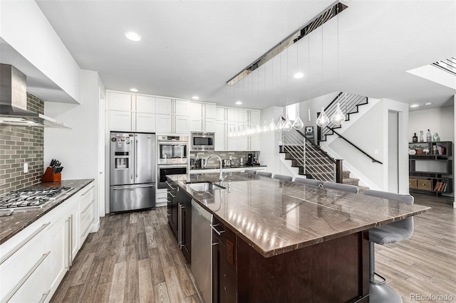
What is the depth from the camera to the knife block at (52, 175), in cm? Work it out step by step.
Edges: (41, 178), (61, 178)
Physical size parallel to the image plane: about 28.7 cm
Apparent size = 61 - 41 = 20 px
Focal length: about 200 px
Depth = focal length * physical size / apparent size = 200 * 28.7 / 20 = 287.0 cm
